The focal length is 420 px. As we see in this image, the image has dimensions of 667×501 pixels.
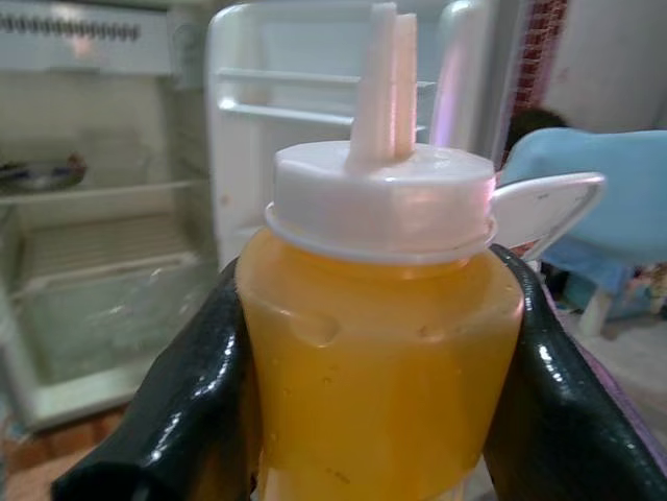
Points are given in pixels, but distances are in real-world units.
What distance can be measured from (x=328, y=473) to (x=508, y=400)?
0.031 m

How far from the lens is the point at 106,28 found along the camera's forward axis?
26.50 inches

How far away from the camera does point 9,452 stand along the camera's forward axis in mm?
788

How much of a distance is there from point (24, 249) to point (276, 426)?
104.0cm

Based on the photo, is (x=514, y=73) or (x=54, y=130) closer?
(x=514, y=73)

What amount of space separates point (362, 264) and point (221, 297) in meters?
0.025

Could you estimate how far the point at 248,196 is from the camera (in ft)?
2.238

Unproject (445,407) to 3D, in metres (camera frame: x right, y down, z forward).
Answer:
(0.017, 0.024, 0.062)

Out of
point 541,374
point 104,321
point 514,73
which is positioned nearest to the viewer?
point 541,374

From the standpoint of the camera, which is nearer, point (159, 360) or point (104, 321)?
point (159, 360)

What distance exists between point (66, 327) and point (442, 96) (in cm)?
79.9

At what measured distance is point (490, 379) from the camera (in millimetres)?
64

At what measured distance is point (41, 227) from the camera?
93.8 cm

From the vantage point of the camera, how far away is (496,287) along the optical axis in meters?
0.066

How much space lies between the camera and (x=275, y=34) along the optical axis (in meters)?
0.590

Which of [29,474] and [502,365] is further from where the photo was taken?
[29,474]

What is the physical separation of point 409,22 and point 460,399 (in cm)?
5.5

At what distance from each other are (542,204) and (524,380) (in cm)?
67.5

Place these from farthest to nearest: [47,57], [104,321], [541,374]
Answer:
[104,321]
[47,57]
[541,374]

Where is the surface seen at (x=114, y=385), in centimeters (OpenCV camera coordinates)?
(-45.4, 28.3, 86.3)

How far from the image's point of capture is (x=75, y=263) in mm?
847

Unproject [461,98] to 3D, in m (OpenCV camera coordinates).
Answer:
(0.130, -0.154, 0.431)

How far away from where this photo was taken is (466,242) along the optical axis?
62mm
